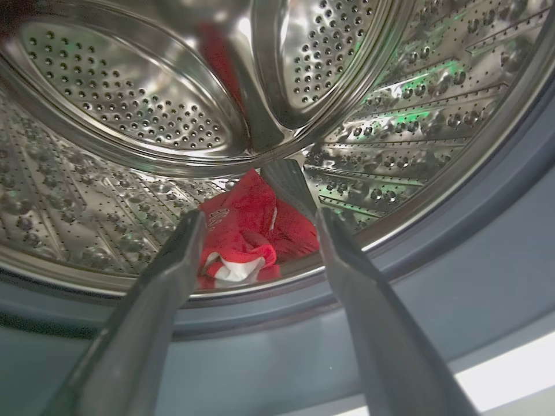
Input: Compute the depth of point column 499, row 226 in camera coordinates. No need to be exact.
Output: approx. 17 cm
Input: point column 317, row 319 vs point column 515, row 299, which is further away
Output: point column 317, row 319
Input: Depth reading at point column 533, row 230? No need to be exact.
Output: approx. 15 cm
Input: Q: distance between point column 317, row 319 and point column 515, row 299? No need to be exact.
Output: approx. 11 cm
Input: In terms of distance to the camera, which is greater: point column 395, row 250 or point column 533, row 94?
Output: point column 395, row 250
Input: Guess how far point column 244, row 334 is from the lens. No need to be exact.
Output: approx. 19 cm
